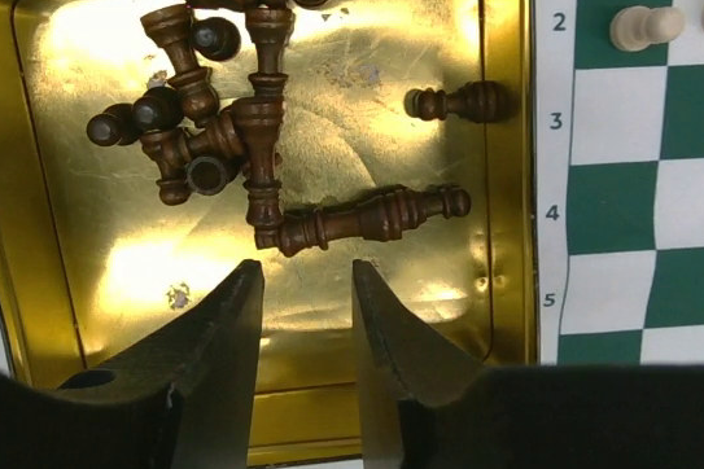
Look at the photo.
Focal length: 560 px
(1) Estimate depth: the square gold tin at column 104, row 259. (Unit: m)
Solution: The camera is 0.221m from the square gold tin at column 104, row 259.
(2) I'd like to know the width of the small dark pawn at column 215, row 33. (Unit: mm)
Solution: Something like 14mm.
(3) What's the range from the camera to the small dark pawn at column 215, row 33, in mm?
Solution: Looks like 180mm.
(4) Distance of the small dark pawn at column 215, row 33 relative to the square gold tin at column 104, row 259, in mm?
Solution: Around 102mm.
